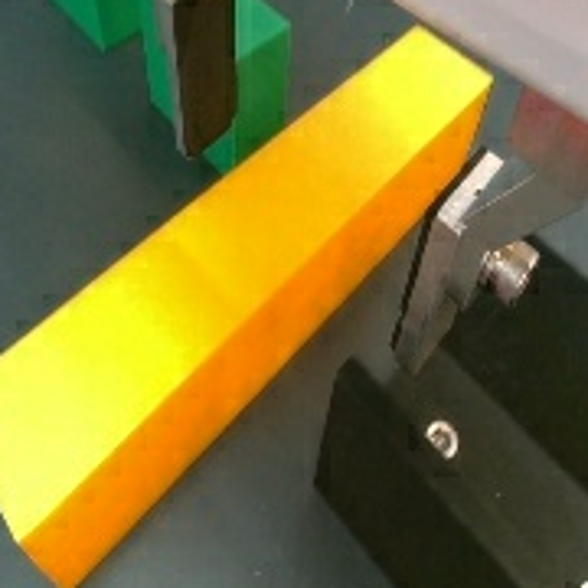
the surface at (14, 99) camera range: 23.7 cm
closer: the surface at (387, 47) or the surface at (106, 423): The surface at (106, 423)
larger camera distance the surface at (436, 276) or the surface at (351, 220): The surface at (351, 220)
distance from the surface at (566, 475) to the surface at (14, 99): 25.5 cm
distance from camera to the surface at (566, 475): 16.0 cm
